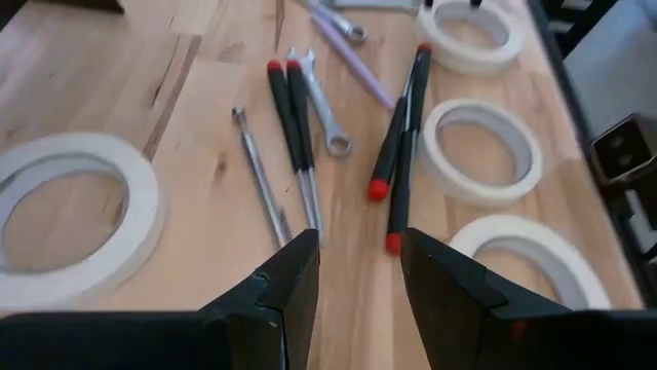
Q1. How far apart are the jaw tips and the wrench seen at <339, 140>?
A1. About 6.8 inches

